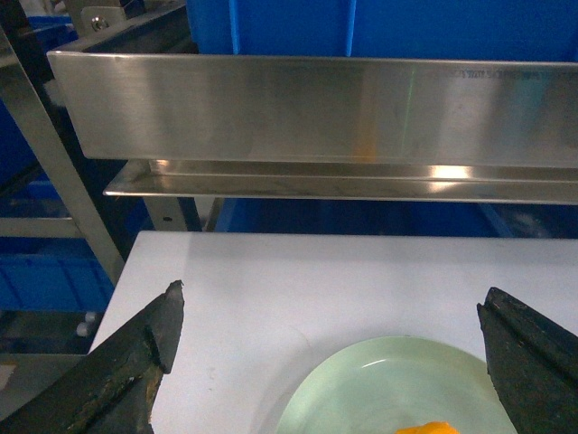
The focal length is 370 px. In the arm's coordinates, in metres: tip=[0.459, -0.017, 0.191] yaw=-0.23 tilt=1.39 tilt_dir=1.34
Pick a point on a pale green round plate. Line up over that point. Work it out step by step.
Pale green round plate: pixel (361, 398)
Spot straight below the gripper: below the image
Error right in the image ≈ 0.036 m
Error up in the image ≈ 0.048 m
Image right, in the arm's axes = (cos(yaw), sin(yaw)) = (cos(-0.23), sin(-0.23)) = (0.974, -0.228)
Image up, in the arm's axes = (-sin(yaw), cos(yaw)) = (0.228, 0.974)
Move = error right × image right + error up × image up = 0.036 × (0.974, -0.228) + 0.048 × (0.228, 0.974) = (0.046, 0.039) m
Target = tip + move = (0.459, -0.017) + (0.046, 0.039) = (0.505, 0.022) m
Distance to move = √(0.046² + 0.039²) = 0.060 m
Lined up to begin with (within 0.02 m)? 0.060 ≥ 0.02, so no
